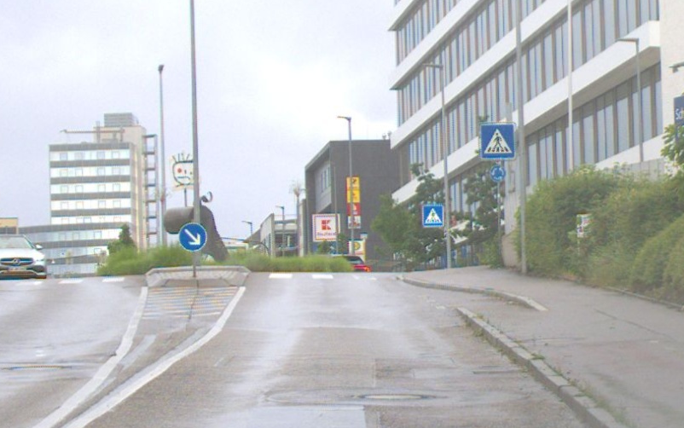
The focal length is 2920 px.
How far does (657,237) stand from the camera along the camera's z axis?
48835 mm

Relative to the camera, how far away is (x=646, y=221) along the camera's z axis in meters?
51.7

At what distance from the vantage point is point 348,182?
6372 centimetres

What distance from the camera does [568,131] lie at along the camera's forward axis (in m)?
63.8

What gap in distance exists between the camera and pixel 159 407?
22.1 m

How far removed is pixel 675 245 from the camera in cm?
4489

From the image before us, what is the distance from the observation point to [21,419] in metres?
20.9

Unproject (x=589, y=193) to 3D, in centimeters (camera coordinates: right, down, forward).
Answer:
(493, -42, 5799)

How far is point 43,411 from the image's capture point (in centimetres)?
2189

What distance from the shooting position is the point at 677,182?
4908 cm
